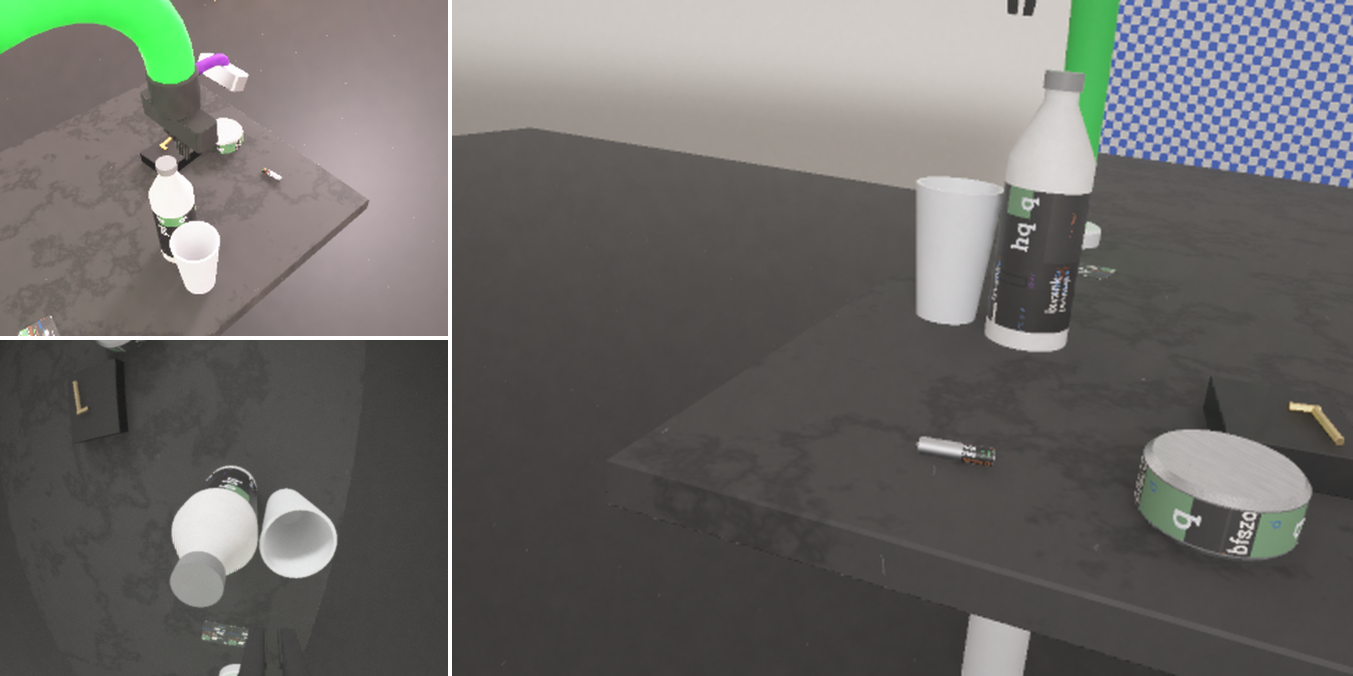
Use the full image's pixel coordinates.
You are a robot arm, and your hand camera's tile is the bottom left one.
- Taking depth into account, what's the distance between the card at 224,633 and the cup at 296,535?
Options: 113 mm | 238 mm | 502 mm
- 238 mm
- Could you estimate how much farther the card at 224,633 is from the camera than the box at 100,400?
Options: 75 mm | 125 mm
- 125 mm
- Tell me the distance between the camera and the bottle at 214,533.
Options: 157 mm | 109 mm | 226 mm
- 157 mm
